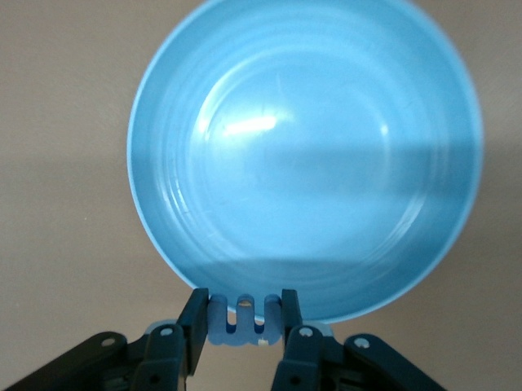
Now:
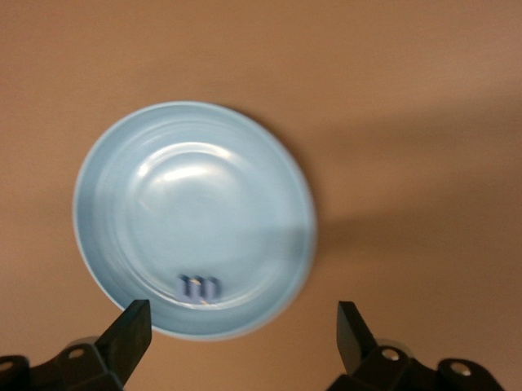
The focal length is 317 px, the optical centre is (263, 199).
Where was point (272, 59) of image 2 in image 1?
out of view
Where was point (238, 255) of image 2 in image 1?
[340, 219]
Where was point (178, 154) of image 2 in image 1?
[290, 64]
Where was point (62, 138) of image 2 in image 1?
[127, 17]
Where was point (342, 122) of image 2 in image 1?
out of view
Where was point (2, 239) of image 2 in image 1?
[15, 146]
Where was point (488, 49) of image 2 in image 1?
out of view
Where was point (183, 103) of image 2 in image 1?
out of view
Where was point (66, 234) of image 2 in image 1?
[105, 153]
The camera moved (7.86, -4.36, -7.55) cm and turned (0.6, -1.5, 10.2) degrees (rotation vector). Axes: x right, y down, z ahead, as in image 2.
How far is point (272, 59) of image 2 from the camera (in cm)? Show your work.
In image 1: out of view, so can't triangulate
Estimated depth: about 24.7 cm
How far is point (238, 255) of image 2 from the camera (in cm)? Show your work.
In image 1: (340, 219)
Lens distortion: small
Without the rotation = (340, 219) rotated by (-0.6, 1.5, -10.2) degrees = (351, 208)
Shift in x = 351 - 238 = 113 px
Pixels from centre = 351 - 263 = 88 px
Depth = (focal length * move right - pixels from centre * move ahead) / shift = (317 * 7.86 - 88 * (-7.55)) / 113 = (2491.62 - (-664.4)) / 113 = 3156.02 / 113 = 27.9 cm
